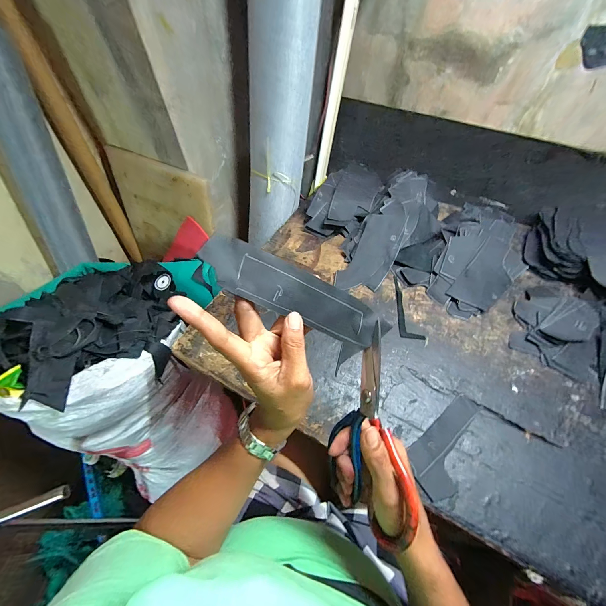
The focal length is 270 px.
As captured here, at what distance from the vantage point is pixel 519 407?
386 millimetres

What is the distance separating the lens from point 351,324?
0.257m

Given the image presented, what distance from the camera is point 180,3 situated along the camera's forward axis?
428 mm

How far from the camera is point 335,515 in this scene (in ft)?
1.286

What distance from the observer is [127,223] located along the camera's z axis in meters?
0.799

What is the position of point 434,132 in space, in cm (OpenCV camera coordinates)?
(30.9, -40.2, 63.5)

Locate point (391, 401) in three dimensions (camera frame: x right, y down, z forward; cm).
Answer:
(12.7, 14.3, 39.0)

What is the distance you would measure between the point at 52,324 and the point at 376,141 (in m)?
0.817

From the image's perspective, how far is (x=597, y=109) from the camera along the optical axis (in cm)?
47.5

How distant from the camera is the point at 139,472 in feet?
2.394

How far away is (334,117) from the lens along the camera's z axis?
63.1 centimetres

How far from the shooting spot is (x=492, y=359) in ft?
1.403

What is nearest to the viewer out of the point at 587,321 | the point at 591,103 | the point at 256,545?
the point at 256,545

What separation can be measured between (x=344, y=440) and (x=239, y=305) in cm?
17.8

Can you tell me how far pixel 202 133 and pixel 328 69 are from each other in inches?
11.85

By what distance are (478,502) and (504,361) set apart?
20.7cm

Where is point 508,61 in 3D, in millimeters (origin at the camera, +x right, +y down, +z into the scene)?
(374, -440, 491)

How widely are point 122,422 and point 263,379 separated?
19.70 inches

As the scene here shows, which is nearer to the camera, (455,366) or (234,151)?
(455,366)

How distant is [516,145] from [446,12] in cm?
28.3

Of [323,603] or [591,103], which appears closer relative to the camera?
[323,603]

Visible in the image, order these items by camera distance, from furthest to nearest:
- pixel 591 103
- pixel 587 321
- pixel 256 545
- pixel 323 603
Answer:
pixel 591 103, pixel 587 321, pixel 256 545, pixel 323 603

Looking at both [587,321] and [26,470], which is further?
[26,470]
